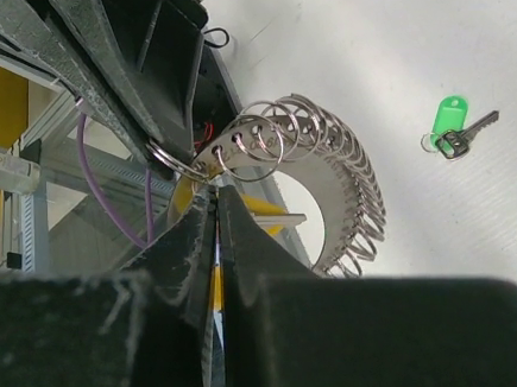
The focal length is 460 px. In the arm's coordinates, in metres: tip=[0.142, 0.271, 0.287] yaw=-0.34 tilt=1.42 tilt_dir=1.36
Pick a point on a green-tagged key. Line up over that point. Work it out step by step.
Green-tagged key: at (452, 110)
Going straight down, the gripper lands at: (469, 296)
Error right in the picture ≈ 0.020 m (measured in the arm's xy plane; from this camera angle, the point appears left of the landing spot)
Error up in the picture ≈ 0.146 m
Picture right, in the arm's axes = (cos(yaw), sin(yaw)) = (cos(-0.34), sin(-0.34)) = (0.943, -0.333)
Picture up, in the arm's axes = (-sin(yaw), cos(yaw)) = (0.333, 0.943)
Move = error right · picture right + error up · picture up = 0.020 · (0.943, -0.333) + 0.146 · (0.333, 0.943) = (0.067, 0.131) m
Goal = tip + move = (0.142, 0.271) + (0.067, 0.131) = (0.209, 0.402) m
Distance to move = √(0.067² + 0.131²) = 0.147 m
Lined up before moving (within 0.02 m)? 0.147 ≥ 0.02, so no
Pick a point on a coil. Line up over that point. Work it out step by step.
Coil: at (294, 137)
Going straight down, the gripper lands at: (469, 296)
Error right in the picture ≈ 0.015 m (measured in the arm's xy plane; from this camera angle, the point appears left of the landing spot)
Error up in the picture ≈ 0.024 m
Picture right, in the arm's axes = (cos(yaw), sin(yaw)) = (cos(-0.34), sin(-0.34)) = (0.943, -0.333)
Picture up, in the arm's axes = (-sin(yaw), cos(yaw)) = (0.333, 0.943)
Move = error right · picture right + error up · picture up = 0.015 · (0.943, -0.333) + 0.024 · (0.333, 0.943) = (0.022, 0.018) m
Goal = tip + move = (0.142, 0.271) + (0.022, 0.018) = (0.164, 0.289) m
Distance to move = √(0.022² + 0.018²) = 0.028 m
Lined up before moving (within 0.02 m)? 0.028 ≥ 0.02, so no
